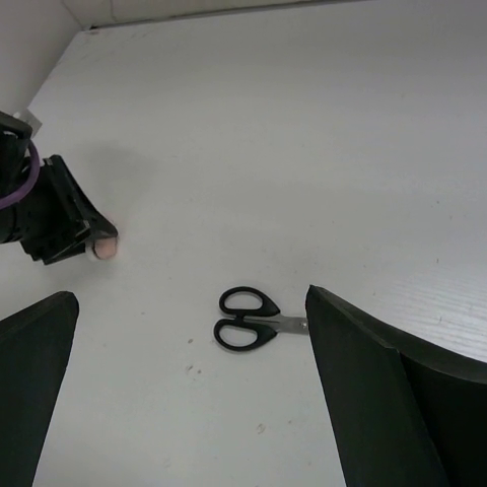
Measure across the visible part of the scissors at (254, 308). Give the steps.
True span ≈ 5.8 cm
Opposite edges: (248, 287), (265, 343)
Span in the image = √((265 − 248)² + (343 − 287)²) = 59 px
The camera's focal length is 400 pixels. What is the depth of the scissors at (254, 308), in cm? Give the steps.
Distance = focal length × true span ÷ span in the image = 400 × 5.8 ÷ 59 = 39.3 cm
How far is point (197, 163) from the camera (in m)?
0.513
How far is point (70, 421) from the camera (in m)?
0.424
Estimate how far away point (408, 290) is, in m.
0.346
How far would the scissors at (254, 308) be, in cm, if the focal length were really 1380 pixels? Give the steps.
Distance = focal length × true span ÷ span in the image = 1380 × 5.8 ÷ 59 = 135.7 cm
